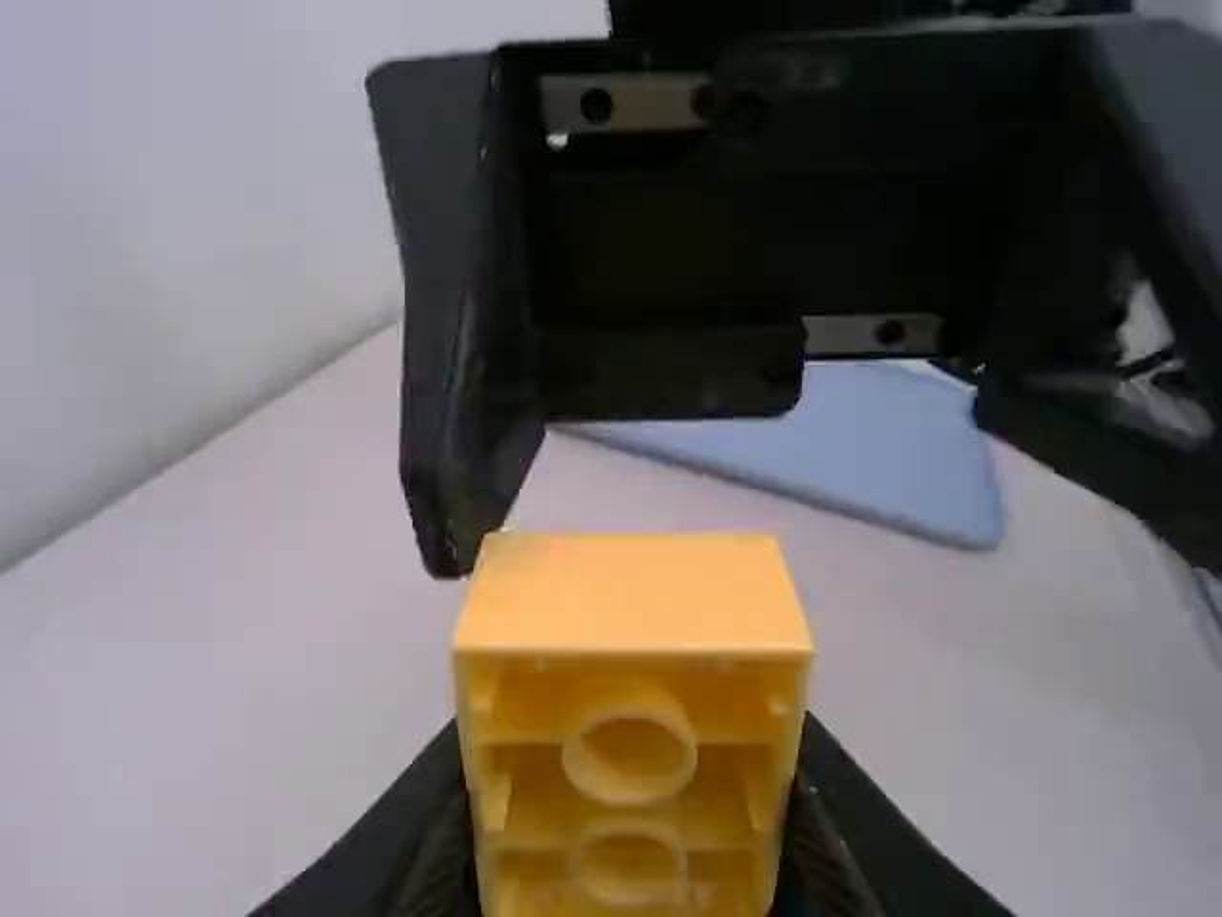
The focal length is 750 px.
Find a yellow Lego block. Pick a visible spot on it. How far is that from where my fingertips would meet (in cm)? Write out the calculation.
Where the fingertips would meet: pixel (631, 736), depth: about 9.5 cm
Yellow Lego block: pixel (634, 667), depth: about 6.7 cm
Ahead = object depth - fingertip depth = 6.7 - 9.5 = -2.8 cm
Right of the fingertips: about 0.0 cm
Down from the fingertips: about -1.6 cm
Straight-line distance = sqrt(ahead^2 + right^2 + down^2) = sqrt((-2.8)^2 + 0.0^2 + (-1.6)^2) = 3.2 cm
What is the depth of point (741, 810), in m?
0.07
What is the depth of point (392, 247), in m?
0.69
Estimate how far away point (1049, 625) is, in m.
0.48
